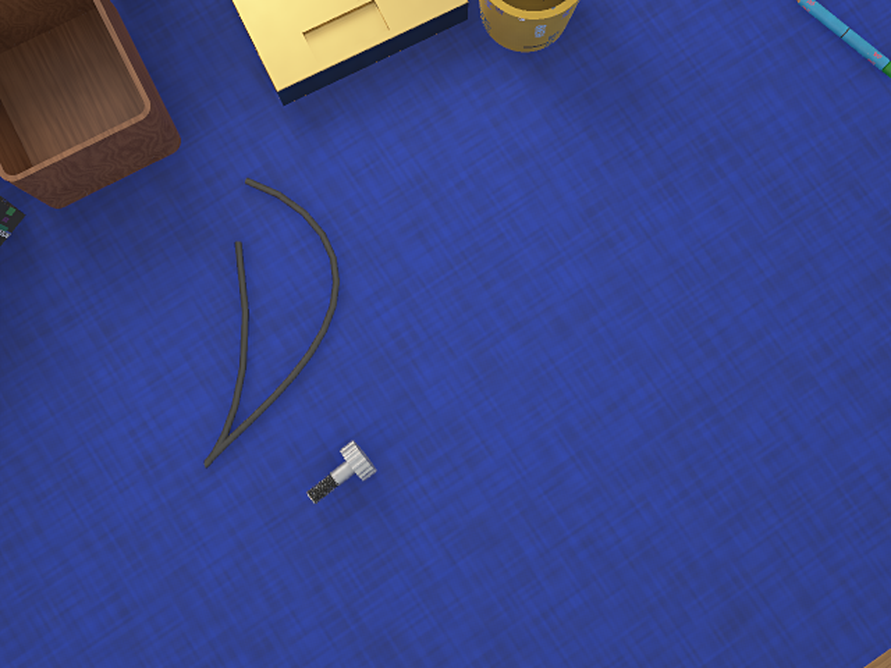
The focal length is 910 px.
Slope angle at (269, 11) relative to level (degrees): 0
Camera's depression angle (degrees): 83
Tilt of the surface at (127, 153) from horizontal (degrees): 90
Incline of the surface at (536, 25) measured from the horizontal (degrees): 86
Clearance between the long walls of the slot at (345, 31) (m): 0.022
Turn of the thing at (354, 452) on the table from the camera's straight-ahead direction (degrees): 51
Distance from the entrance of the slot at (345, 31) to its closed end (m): 0.004
